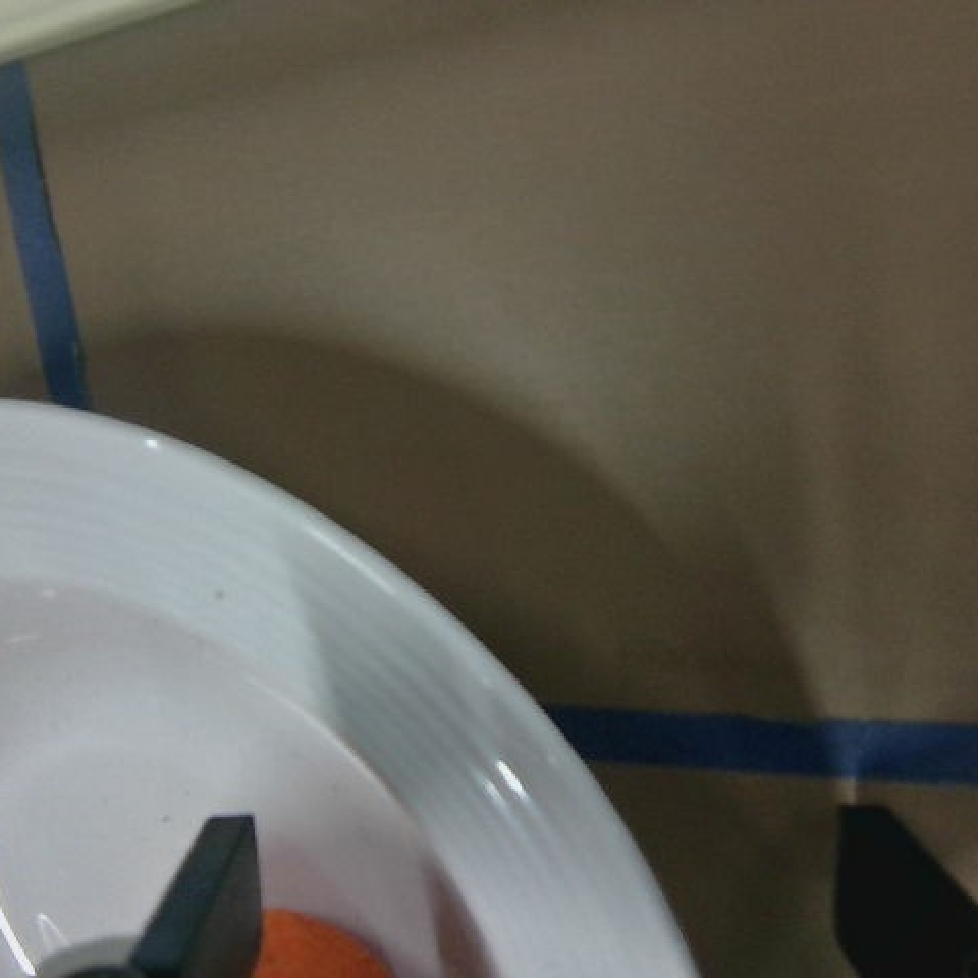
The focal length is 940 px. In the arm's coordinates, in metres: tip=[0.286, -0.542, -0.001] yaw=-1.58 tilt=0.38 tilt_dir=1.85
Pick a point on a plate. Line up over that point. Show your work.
Plate: pixel (92, 642)
Going straight down, the gripper lands at: (542, 836)
Error right in the picture ≈ -0.083 m
Error up in the picture ≈ 0.028 m
Picture right, in the arm's axes = (cos(yaw), sin(yaw)) = (cos(-1.58), sin(-1.58)) = (-0.009, -1.000)
Picture up, in the arm's axes = (-sin(yaw), cos(yaw)) = (1.000, -0.009)
Move = error right × picture right + error up × picture up = -0.083 × (-0.009, -1.000) + 0.028 × (1.000, -0.009) = (0.029, 0.083) m
Target = tip + move = (0.286, -0.542) + (0.029, 0.083) = (0.315, -0.459) m
Length of the move = √(0.029² + 0.083²) = 0.088 m
Lined up before the move (within 0.02 m)? 0.088 ≥ 0.02, so no
